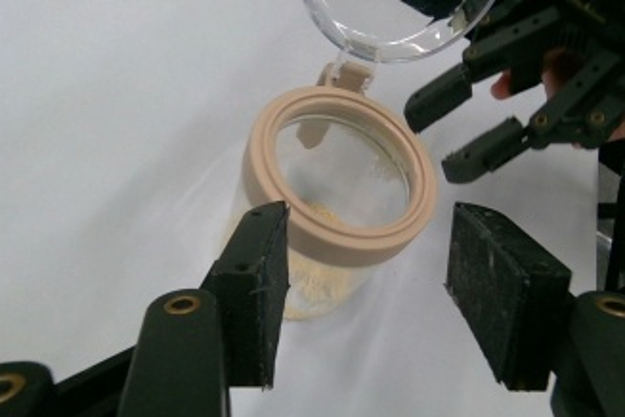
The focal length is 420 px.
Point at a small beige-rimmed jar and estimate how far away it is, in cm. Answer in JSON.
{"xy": [335, 140], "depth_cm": 19.6}
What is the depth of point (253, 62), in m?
0.303
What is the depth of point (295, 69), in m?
0.315
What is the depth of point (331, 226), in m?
0.147
